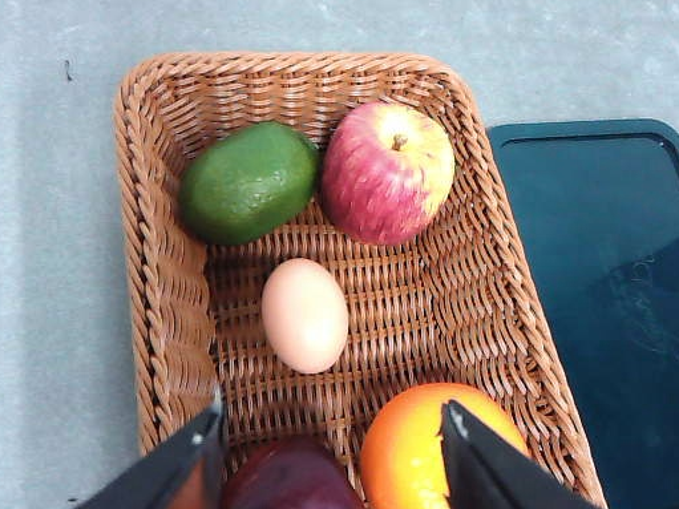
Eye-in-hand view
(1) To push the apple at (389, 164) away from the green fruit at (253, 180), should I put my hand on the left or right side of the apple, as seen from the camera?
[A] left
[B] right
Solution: [A] left
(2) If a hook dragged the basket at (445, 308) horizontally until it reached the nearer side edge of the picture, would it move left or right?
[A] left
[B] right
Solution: [B] right
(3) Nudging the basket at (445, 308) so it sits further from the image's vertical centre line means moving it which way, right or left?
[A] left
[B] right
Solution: [B] right
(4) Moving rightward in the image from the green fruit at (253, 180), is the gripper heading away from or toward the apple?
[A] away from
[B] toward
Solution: [B] toward
